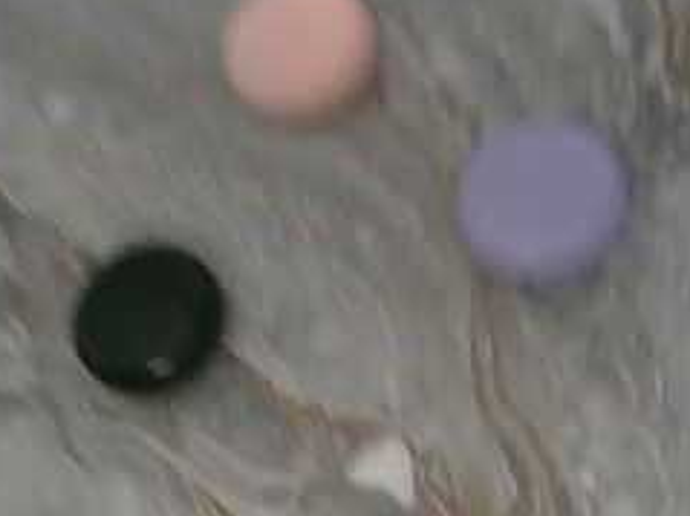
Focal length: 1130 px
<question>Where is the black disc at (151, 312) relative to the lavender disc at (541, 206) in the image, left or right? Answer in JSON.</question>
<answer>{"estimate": "left"}</answer>
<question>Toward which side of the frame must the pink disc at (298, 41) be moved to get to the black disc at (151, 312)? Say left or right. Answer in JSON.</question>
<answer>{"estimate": "left"}</answer>
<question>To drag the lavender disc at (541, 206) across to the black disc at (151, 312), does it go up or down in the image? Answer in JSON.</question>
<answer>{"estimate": "down"}</answer>
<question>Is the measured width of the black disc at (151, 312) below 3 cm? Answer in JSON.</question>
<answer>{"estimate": false}</answer>
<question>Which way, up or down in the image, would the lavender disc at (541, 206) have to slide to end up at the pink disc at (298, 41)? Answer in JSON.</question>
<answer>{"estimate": "up"}</answer>
